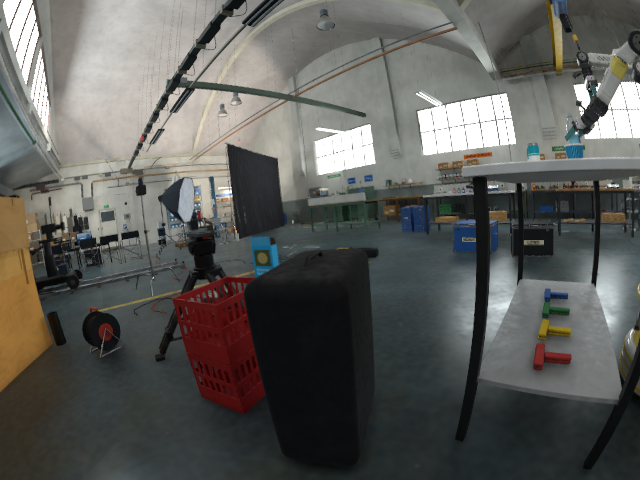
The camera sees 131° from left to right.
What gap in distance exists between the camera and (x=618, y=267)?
185.9 cm

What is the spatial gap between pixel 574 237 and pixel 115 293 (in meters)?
7.749

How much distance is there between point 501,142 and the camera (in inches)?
282.02

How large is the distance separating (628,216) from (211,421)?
9.863m

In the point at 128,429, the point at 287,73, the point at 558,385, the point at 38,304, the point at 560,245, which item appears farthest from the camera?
the point at 287,73

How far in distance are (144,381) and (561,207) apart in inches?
355.09

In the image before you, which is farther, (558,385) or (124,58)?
(124,58)

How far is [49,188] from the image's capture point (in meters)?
8.997

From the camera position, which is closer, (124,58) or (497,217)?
(497,217)

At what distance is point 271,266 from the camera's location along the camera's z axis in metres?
3.638

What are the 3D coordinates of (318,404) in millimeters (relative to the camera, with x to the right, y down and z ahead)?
(-4, 474, 713)

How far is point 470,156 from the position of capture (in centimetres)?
790.7

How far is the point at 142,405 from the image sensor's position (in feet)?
3.577

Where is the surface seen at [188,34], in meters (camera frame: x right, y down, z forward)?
(-5.008, -7.826, 7.828)

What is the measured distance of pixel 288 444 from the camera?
78.0 cm

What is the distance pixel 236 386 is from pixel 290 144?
47.130 feet

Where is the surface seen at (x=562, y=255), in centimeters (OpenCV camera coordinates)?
(325.3, 20.8, 276.7)

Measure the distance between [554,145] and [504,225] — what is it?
3.221 meters

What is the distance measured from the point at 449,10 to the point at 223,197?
15.163 meters

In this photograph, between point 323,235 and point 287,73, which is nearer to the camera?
point 323,235

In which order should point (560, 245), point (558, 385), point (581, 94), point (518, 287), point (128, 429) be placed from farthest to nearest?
point (581, 94), point (560, 245), point (518, 287), point (128, 429), point (558, 385)

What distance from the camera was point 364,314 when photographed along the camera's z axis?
2.970ft

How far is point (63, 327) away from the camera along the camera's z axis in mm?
2032
